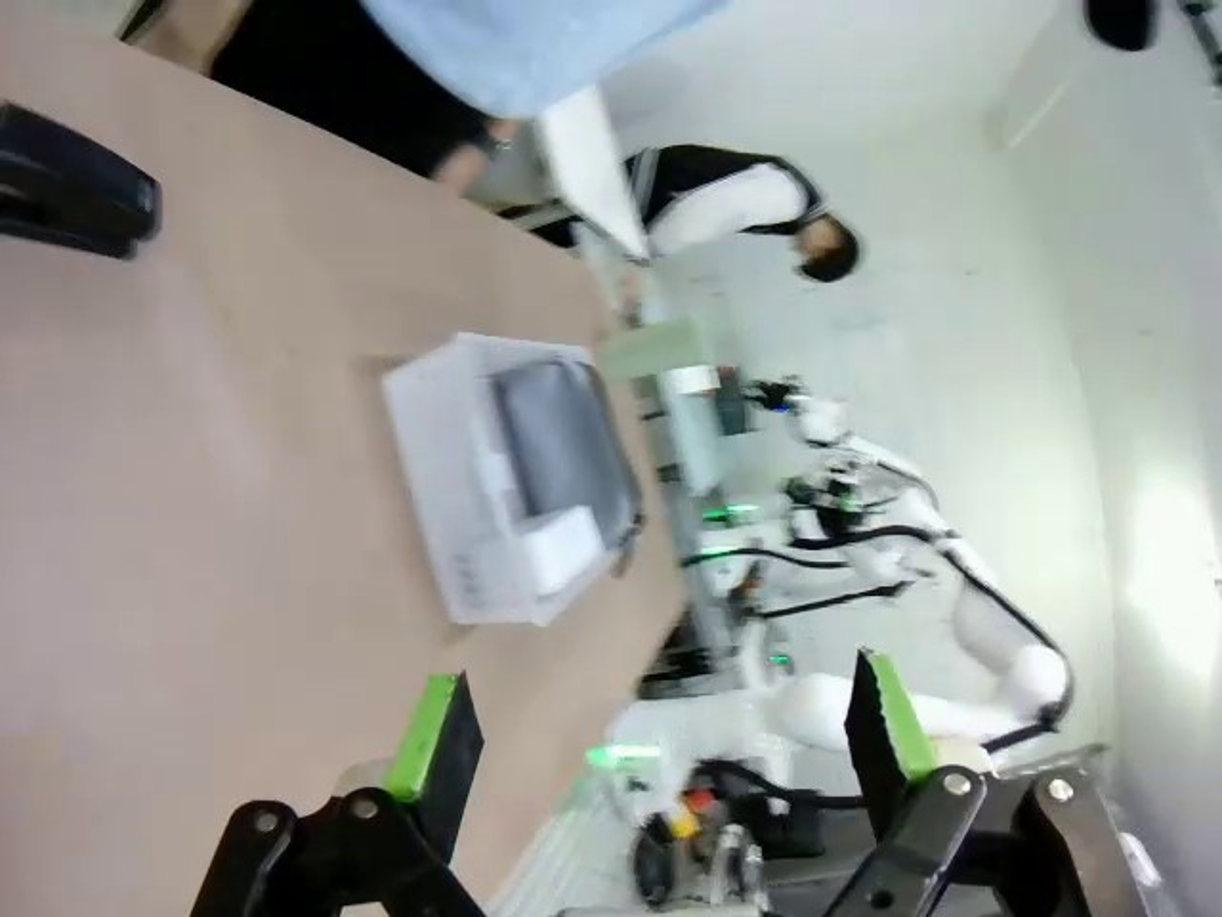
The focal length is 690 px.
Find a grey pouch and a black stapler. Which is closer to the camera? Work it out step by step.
Grey pouch: pixel (566, 449), depth ≈ 66.5 cm
Black stapler: pixel (73, 195), depth ≈ 21.2 cm
Compare the depths: 21.2 < 66.5
Closer: black stapler
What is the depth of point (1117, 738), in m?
2.812
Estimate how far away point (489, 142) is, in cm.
69.7
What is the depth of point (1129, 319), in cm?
214.1
